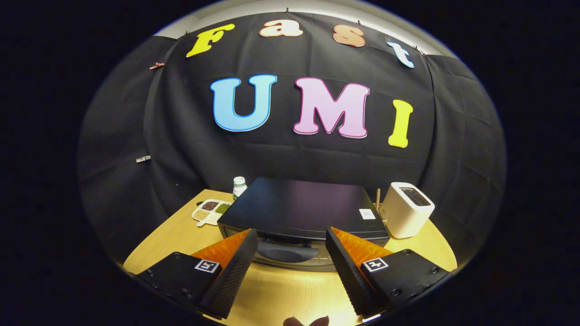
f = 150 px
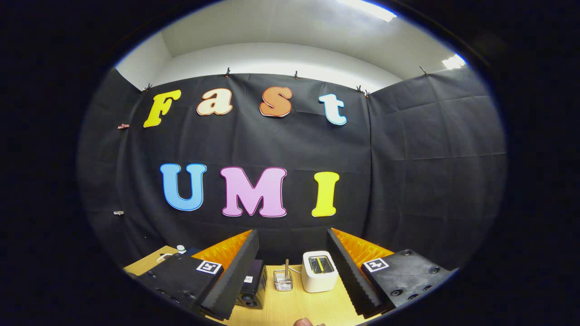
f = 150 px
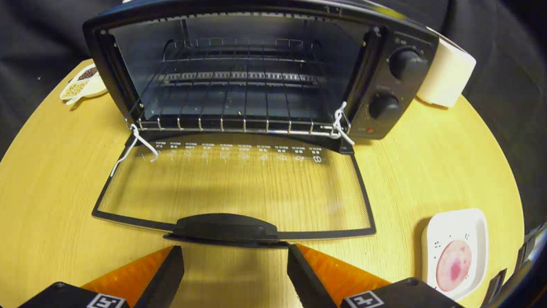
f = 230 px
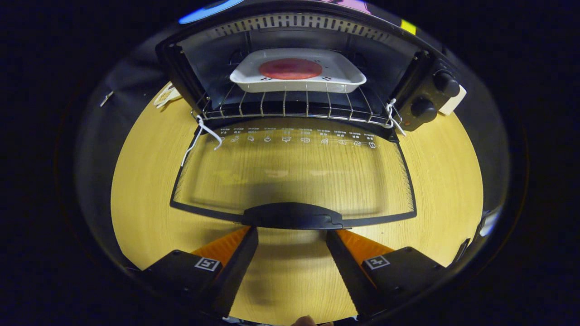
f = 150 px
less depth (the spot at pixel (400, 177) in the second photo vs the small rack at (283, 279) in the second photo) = The small rack at (283, 279) in the second photo.
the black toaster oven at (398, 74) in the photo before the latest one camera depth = 18.6 cm.
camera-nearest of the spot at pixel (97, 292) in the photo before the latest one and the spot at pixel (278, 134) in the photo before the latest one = The spot at pixel (97, 292) in the photo before the latest one.
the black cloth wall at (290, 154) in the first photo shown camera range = 69.6 cm.
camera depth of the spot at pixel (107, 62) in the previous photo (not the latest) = 15.6 cm.
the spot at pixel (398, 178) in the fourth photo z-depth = 17.5 cm.
